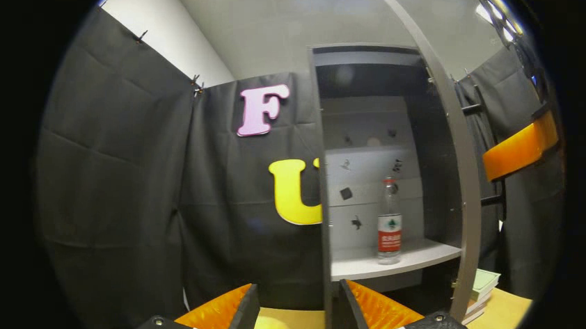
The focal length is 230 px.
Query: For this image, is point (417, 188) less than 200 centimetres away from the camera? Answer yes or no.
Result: yes
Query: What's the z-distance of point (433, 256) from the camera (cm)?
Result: The camera is 45.5 centimetres from point (433, 256).
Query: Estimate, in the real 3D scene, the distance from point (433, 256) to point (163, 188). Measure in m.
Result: The distance is about 1.304 metres.
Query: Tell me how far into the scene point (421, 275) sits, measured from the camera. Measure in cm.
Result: Its depth is about 67.4 centimetres.
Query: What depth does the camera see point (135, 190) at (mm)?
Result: Depth: 916 millimetres.
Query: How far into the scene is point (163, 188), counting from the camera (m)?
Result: Somewhere near 1.111 metres.
